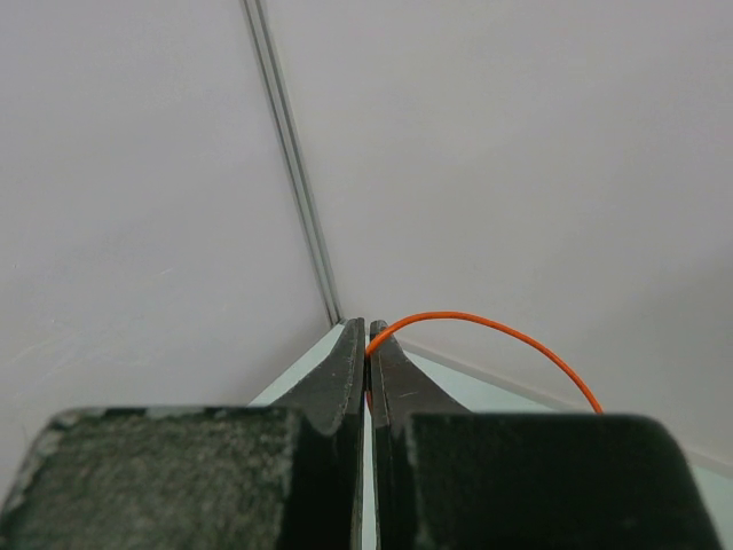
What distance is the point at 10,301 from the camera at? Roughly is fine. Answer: 61 centimeters.
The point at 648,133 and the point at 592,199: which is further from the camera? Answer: The point at 592,199.
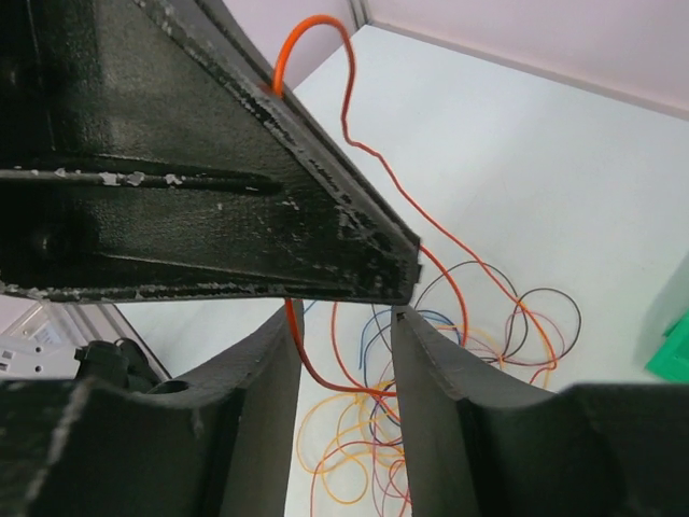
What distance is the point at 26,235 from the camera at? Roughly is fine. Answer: 8 centimeters.
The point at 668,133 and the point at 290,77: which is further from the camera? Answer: The point at 290,77.
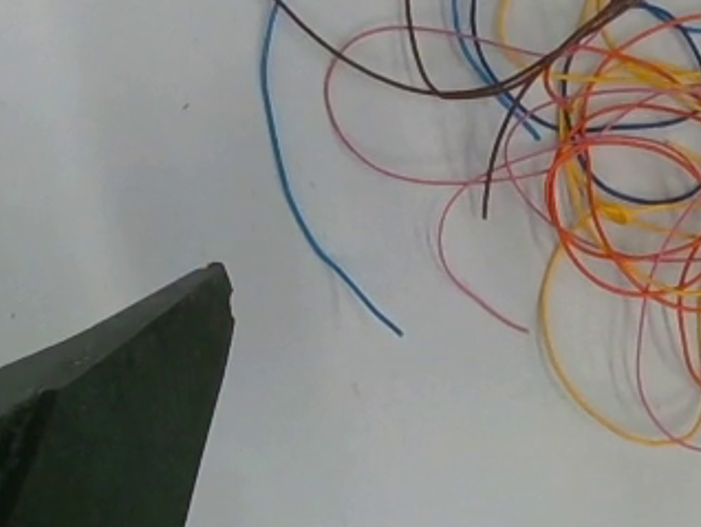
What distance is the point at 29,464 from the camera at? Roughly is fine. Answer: 9 centimeters.
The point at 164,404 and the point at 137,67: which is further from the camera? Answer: The point at 137,67.
